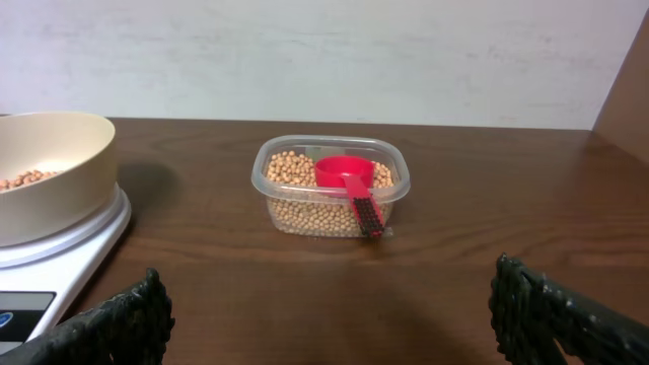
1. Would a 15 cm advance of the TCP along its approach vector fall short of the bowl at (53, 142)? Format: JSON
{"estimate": true}
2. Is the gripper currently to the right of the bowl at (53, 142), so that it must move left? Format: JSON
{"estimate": true}
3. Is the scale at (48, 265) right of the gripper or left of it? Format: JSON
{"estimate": "left"}
